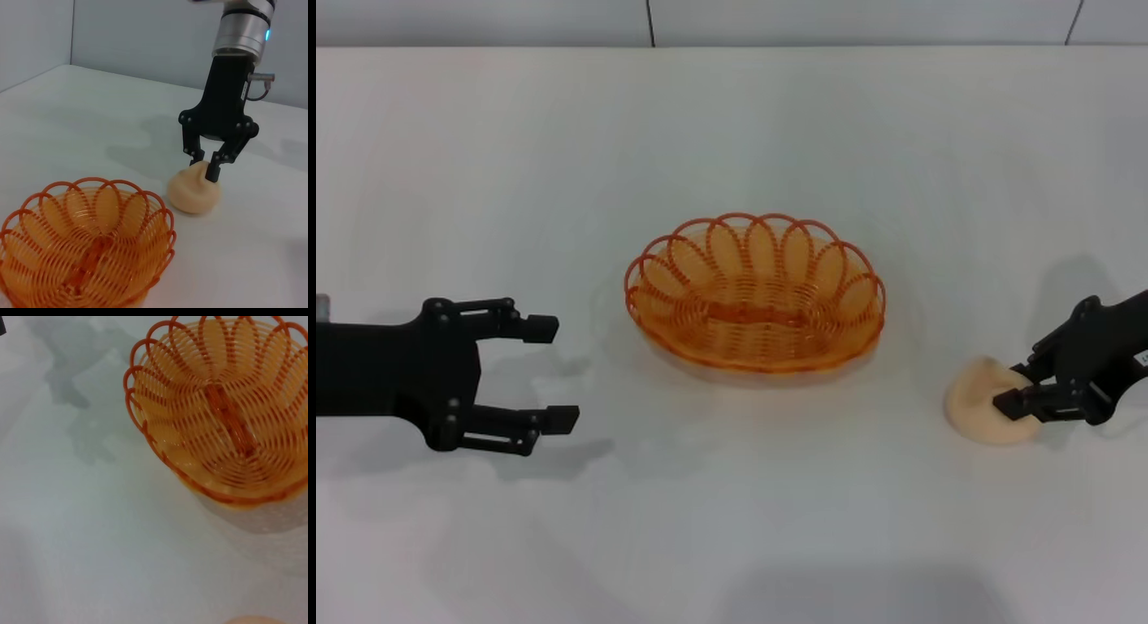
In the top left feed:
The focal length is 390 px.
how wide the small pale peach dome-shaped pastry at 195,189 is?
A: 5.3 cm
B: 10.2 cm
A
